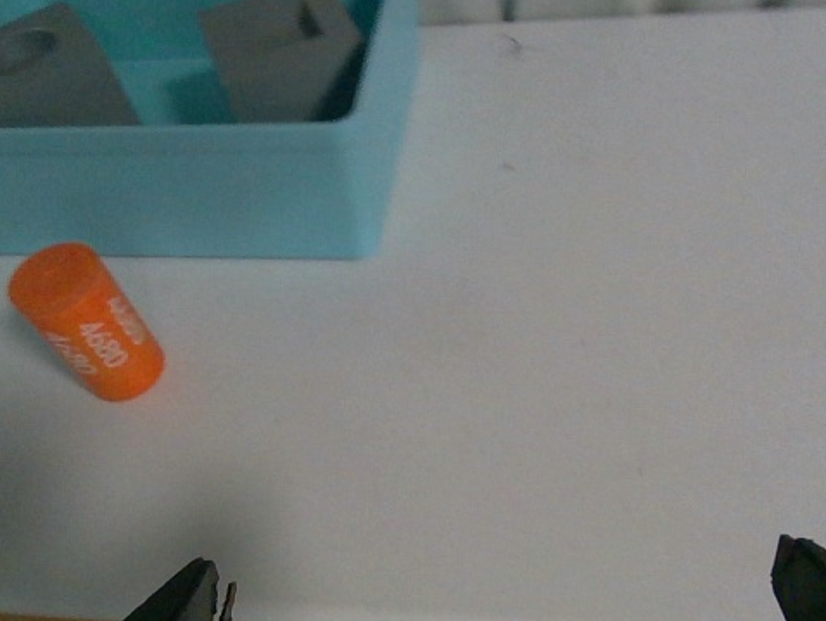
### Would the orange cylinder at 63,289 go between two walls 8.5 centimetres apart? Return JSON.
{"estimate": true}

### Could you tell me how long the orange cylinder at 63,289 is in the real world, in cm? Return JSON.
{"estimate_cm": 8.9}

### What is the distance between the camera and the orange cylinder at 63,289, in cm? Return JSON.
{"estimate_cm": 33.0}

